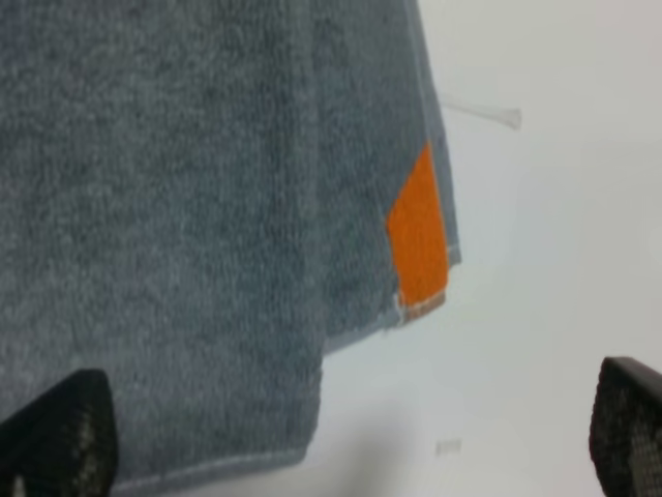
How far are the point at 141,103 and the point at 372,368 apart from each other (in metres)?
0.101

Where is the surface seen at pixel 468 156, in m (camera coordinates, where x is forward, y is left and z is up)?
(0.195, -0.041, 0.028)

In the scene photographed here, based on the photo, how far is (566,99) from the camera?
203 mm

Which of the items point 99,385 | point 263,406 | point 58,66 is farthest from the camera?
point 263,406

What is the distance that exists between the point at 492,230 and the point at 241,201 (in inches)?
3.37

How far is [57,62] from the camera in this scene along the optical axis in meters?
0.139

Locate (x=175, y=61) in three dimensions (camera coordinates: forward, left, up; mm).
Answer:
(148, 37, 44)

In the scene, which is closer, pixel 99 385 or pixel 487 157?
pixel 99 385

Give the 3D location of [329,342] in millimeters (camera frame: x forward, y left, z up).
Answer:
(183, 1, -27)

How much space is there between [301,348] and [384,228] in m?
0.042

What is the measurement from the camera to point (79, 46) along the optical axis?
0.140m

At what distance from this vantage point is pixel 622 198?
217mm

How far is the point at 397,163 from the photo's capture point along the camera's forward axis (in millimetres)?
179

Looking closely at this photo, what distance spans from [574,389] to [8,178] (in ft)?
0.604

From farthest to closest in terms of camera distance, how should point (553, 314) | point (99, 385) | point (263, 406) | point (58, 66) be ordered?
point (553, 314), point (263, 406), point (58, 66), point (99, 385)

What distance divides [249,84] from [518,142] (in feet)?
0.299

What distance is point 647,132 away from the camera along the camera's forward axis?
21.6 centimetres

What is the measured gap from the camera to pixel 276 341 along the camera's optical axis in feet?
0.553

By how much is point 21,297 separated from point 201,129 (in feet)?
0.183

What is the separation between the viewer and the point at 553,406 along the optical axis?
216 mm

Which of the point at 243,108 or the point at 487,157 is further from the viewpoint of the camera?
the point at 487,157

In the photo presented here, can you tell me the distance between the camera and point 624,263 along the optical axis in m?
0.221

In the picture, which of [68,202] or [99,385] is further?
[68,202]
